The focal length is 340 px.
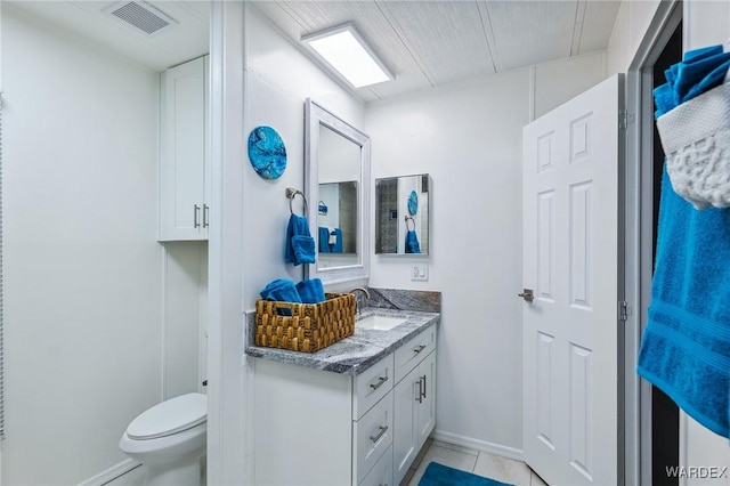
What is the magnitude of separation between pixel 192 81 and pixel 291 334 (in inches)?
64.3

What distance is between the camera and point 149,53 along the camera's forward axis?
6.43ft

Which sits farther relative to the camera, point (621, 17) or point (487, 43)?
point (487, 43)

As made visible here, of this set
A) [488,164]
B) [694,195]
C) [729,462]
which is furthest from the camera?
[488,164]

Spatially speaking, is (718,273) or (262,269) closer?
(718,273)

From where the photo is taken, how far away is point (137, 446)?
1553 millimetres

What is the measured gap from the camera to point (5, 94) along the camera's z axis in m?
1.56

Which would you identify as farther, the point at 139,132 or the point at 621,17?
the point at 139,132

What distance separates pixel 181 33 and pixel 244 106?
0.67m

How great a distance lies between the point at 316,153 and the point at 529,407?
75.1 inches

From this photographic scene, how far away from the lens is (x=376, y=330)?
1883mm

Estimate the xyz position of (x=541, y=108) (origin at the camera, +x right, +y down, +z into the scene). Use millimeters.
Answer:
(1077, -819, 2082)

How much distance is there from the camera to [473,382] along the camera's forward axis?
7.32ft

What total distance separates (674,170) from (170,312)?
2505 millimetres

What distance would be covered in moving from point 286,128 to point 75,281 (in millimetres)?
1386

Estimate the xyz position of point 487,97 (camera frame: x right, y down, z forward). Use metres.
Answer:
(0.80, -0.95, 2.22)

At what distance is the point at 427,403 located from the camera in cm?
213

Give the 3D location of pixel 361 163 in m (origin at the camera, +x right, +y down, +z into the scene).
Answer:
(-0.03, -0.57, 2.45)

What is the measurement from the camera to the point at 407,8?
1.59m

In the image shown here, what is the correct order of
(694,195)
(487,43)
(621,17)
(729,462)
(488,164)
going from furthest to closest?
(488,164) → (487,43) → (621,17) → (729,462) → (694,195)

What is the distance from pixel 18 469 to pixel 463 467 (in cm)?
226

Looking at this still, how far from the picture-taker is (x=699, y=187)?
49 centimetres

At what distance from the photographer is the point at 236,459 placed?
5.04ft
